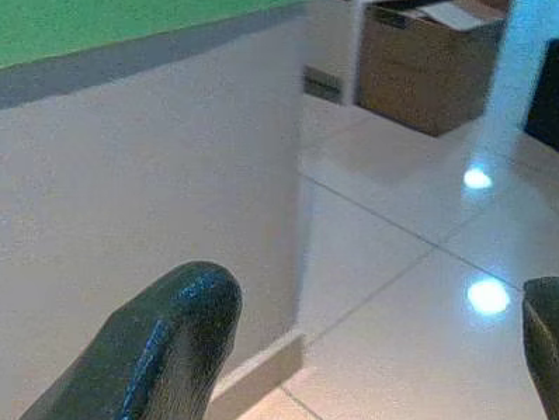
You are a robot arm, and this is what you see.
<question>From the camera's point of view, is the spot at pixel (x=275, y=4) more than 0.4 m away? Yes or no?</question>
<answer>Yes.</answer>
<question>From the camera's point of view, is the spot at pixel (x=176, y=285) more than 0.15 m away? Yes or no?</question>
<answer>No.</answer>
<question>From the camera's point of view, is the spot at pixel (x=261, y=231) more than 0.4 m away? Yes or no?</question>
<answer>Yes.</answer>
<question>From the camera's point of view, is the spot at pixel (x=122, y=347) more than 0.1 m away? Yes or no?</question>
<answer>No.</answer>
<question>From the camera's point of view, is the spot at pixel (x=138, y=106) more than 0.8 m away? Yes or no?</question>
<answer>No.</answer>
<question>From the camera's point of view, is the spot at pixel (x=290, y=412) more than 0.4 m away? Yes or no?</question>
<answer>Yes.</answer>
